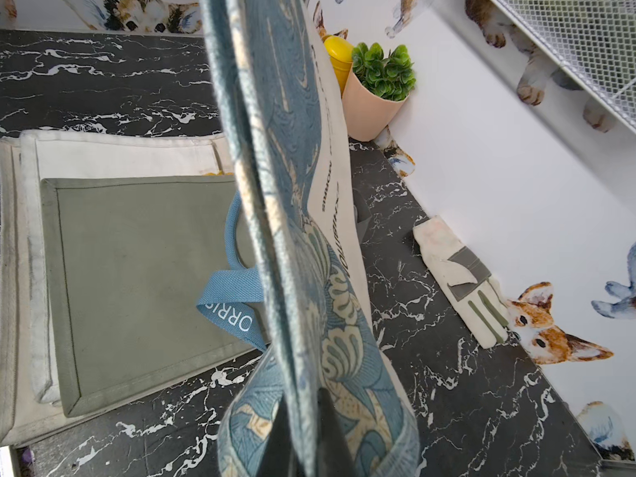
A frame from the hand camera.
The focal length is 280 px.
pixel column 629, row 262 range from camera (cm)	43.0
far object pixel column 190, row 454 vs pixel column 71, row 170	pixel column 71, row 170
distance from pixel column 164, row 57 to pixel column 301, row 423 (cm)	72.7
